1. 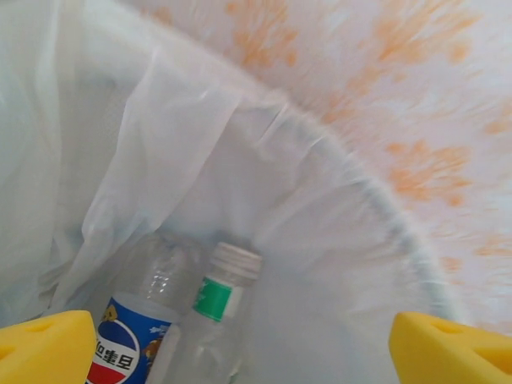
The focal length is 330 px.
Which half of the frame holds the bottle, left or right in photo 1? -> Left
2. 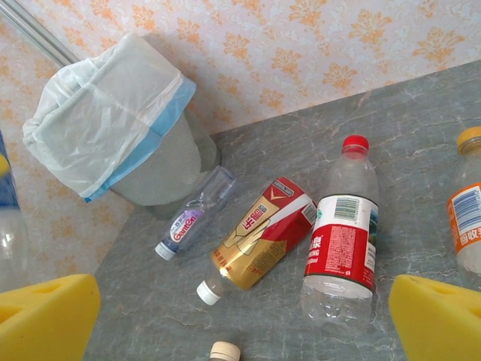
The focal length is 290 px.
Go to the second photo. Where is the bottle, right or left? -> Right
